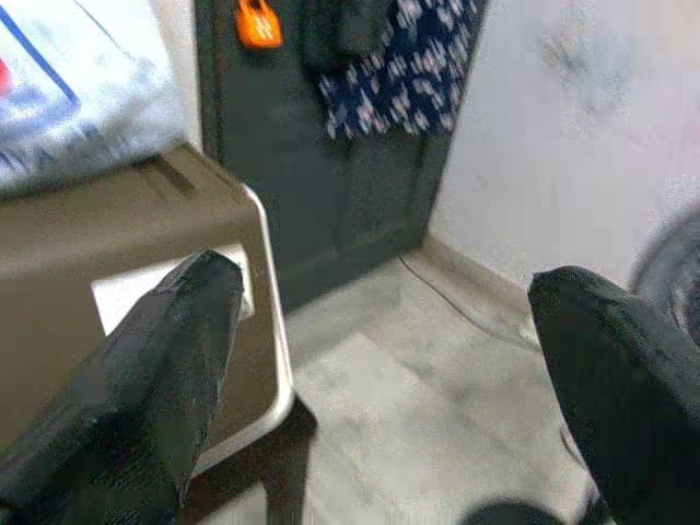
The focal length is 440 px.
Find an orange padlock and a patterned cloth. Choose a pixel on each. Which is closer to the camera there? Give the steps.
Orange padlock: pixel (260, 23), depth ≈ 72.0 cm
Patterned cloth: pixel (406, 66), depth ≈ 97.5 cm
Comparison: 72.0 < 97.5
Answer: orange padlock
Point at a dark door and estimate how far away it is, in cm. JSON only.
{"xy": [327, 164], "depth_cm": 104.3}
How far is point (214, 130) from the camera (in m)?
0.807
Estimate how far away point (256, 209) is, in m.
0.338
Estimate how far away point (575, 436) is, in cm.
8.5
